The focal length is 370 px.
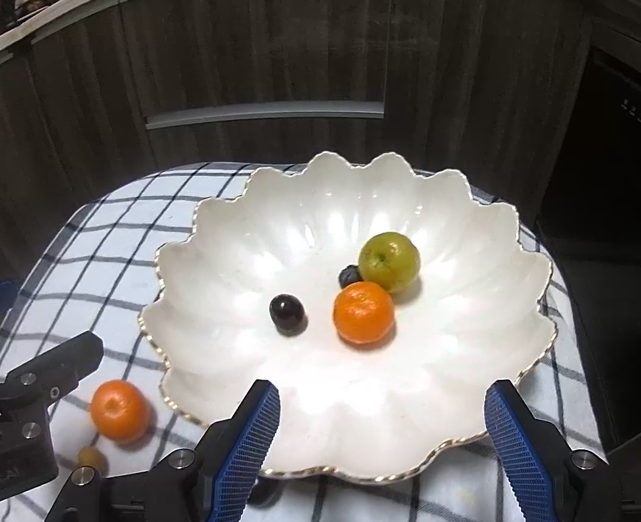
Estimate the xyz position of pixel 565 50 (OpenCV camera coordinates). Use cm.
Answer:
(47.2, -44.9, 53.9)

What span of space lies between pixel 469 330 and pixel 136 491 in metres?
0.24

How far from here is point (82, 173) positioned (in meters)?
0.94

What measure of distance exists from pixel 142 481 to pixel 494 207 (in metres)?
0.29

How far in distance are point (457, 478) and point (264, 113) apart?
30.59 inches

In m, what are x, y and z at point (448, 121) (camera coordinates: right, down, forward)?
(0.267, -0.308, 0.727)

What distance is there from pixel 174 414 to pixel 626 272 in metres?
0.63

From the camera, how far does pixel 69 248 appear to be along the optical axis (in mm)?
387

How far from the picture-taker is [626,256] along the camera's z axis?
17.30 inches

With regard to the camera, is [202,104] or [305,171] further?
[202,104]

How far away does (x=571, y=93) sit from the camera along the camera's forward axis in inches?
22.95

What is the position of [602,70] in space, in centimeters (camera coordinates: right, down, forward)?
(48.8, -36.4, 45.4)

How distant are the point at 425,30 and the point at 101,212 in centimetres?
63.6

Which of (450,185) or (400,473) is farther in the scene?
(450,185)

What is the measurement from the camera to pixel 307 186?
13.59 inches

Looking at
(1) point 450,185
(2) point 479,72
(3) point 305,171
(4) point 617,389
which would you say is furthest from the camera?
(2) point 479,72

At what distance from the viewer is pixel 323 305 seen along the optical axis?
0.968 ft

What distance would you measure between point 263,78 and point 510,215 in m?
0.64

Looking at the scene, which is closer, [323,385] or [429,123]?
[323,385]

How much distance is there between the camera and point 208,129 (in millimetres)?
818

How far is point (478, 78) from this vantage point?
642mm

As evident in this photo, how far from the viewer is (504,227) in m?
0.27

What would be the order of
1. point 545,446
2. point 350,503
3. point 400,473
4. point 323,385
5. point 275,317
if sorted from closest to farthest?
point 545,446 → point 400,473 → point 350,503 → point 323,385 → point 275,317
